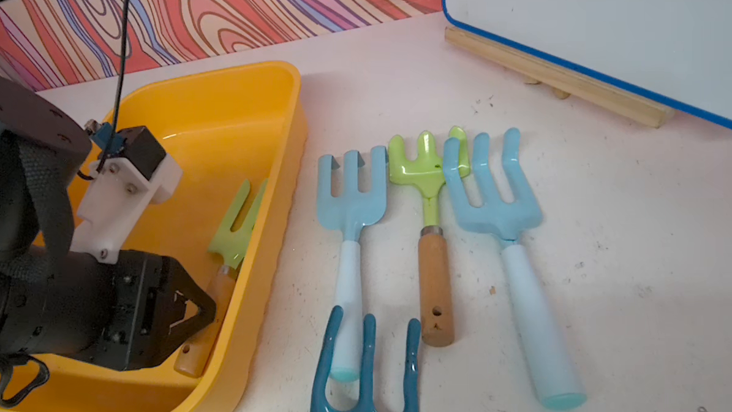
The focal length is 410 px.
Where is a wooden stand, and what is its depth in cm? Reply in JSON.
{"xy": [569, 83], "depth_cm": 35.4}
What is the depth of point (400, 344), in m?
0.306
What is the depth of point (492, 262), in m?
0.323
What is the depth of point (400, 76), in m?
0.488
